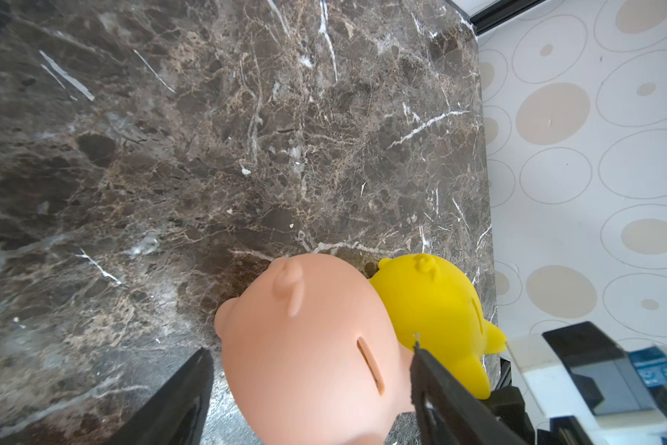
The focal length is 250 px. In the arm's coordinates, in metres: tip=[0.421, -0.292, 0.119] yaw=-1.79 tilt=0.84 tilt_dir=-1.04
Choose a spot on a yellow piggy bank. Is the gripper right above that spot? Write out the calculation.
Yellow piggy bank: pixel (426, 291)
Spot straight below the gripper: (224, 311)
Error right in the picture ≈ 0.144 m
Error up in the picture ≈ 0.003 m
Picture right, in the arm's axes = (cos(yaw), sin(yaw)) = (cos(-1.79), sin(-1.79)) = (-0.217, -0.976)
Picture up, in the arm's axes = (-sin(yaw), cos(yaw)) = (0.976, -0.217)
Move = error right * picture right + error up * picture up = 0.144 * (-0.217, -0.976) + 0.003 * (0.976, -0.217) = (-0.028, -0.141) m
Target = tip + move = (0.421, -0.292) + (-0.028, -0.141) = (0.393, -0.433) m
Distance to move = sqrt((-0.028)^2 + (-0.141)^2) = 0.144 m
Lined up (within 0.02 m)? 0.144 >= 0.02, so no
